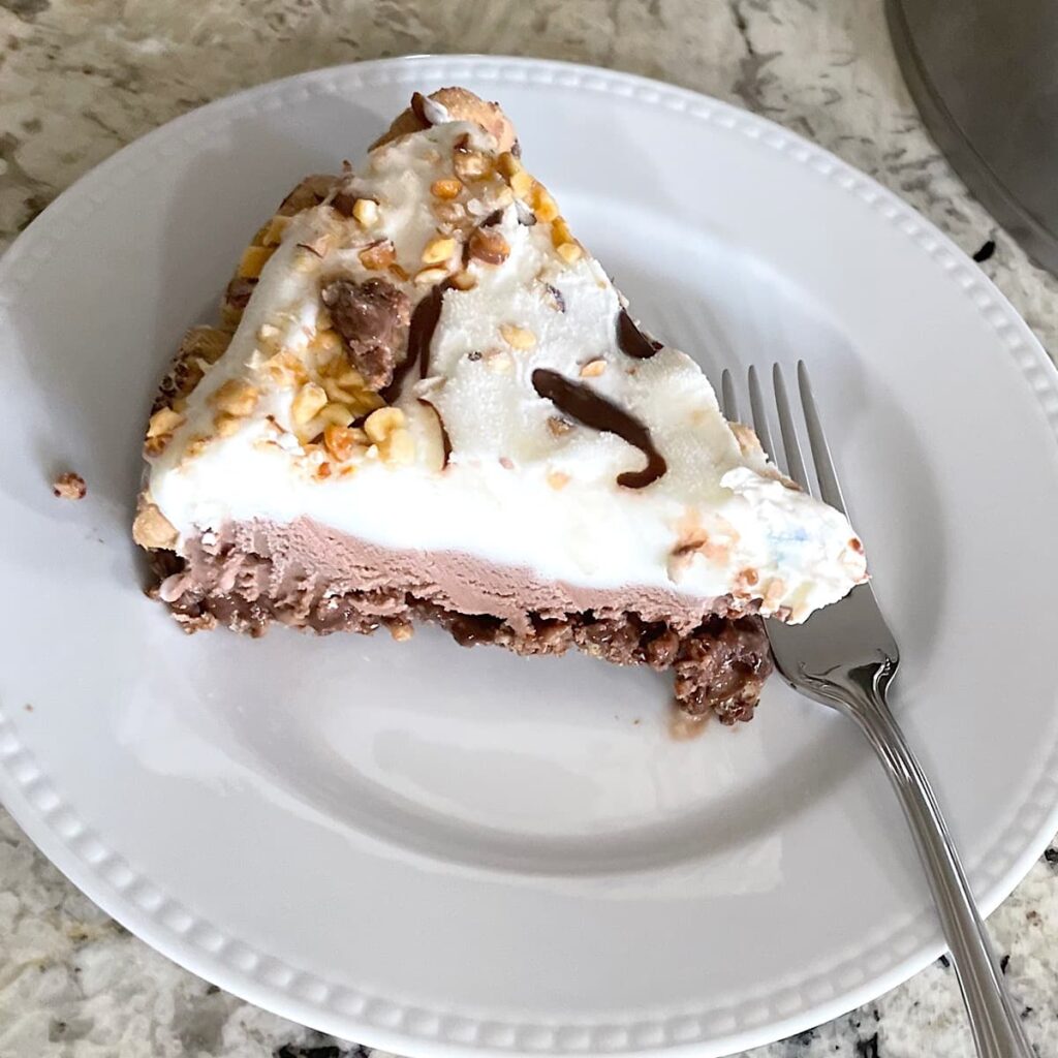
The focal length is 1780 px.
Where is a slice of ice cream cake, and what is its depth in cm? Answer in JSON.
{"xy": [468, 437], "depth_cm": 30.9}
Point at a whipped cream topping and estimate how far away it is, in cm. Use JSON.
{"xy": [501, 414], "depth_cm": 31.2}
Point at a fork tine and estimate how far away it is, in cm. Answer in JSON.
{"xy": [819, 443], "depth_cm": 35.9}
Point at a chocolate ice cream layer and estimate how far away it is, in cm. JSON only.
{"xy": [459, 604], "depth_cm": 33.8}
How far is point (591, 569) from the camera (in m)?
0.321
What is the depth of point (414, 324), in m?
0.316
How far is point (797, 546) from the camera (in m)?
0.317
